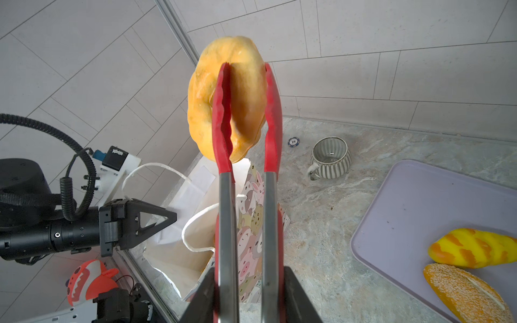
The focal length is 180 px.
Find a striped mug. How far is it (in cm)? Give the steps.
Location: (331, 147)
Edges: (326, 137), (330, 178)
Size in pixels = √((330 − 326)² + (178 − 137)²) = 41 px
Real size ≈ 10.8 cm
Distance = focal length × real size ÷ size in pixels = 180 × 10.8 ÷ 41 = 47.4 cm
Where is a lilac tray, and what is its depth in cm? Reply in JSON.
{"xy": [428, 201], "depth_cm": 39.5}
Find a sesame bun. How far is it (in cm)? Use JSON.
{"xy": [458, 286], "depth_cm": 28.4}
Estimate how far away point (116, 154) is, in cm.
28.1
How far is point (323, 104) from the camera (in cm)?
60.7
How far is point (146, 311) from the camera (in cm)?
50.2
